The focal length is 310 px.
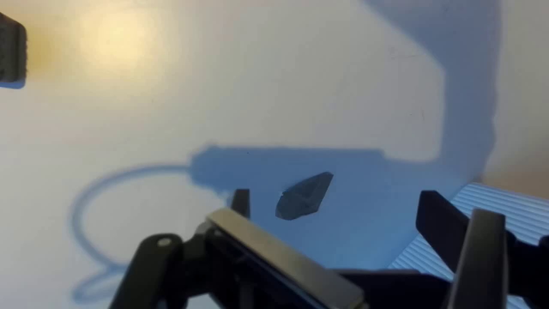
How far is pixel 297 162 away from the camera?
316 mm

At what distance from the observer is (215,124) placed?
0.29 meters

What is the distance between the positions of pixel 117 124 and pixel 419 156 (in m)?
0.31

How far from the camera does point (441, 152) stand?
1.170 feet

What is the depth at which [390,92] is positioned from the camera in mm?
322

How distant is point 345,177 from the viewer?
33.2cm

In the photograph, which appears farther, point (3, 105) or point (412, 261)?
point (412, 261)

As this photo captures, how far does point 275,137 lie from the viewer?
0.30m

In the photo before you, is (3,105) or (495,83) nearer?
(3,105)

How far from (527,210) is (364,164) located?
163 mm

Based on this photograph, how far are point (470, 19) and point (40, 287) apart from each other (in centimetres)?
49.4

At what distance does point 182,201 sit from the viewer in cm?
29.8

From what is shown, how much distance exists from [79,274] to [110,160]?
111mm

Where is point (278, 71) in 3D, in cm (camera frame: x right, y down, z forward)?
(0.2, -7.8, 29.0)

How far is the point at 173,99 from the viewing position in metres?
0.28

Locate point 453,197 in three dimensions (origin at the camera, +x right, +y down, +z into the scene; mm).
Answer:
(212, 50, 376)

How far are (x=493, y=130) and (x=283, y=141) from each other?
0.26 metres

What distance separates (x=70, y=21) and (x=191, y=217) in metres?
0.19

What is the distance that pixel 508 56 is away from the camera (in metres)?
0.35

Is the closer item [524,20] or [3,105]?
[3,105]

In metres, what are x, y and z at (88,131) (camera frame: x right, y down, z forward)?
(-0.158, -0.021, 0.264)
